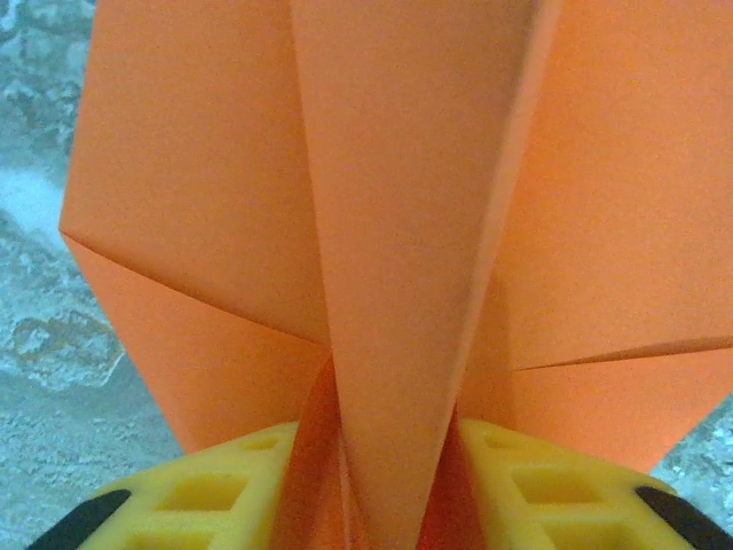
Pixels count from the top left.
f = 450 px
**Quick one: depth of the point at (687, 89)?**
0.07 m or so.

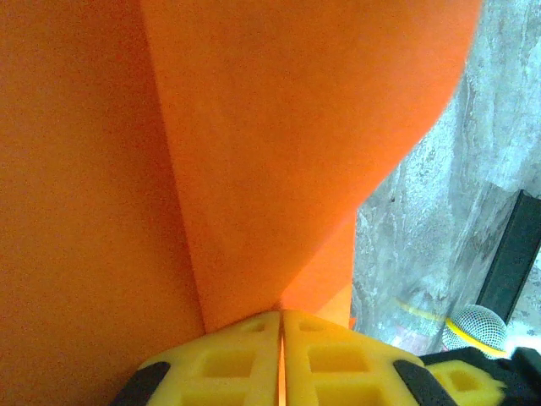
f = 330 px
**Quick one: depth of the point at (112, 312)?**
0.05 m or so.

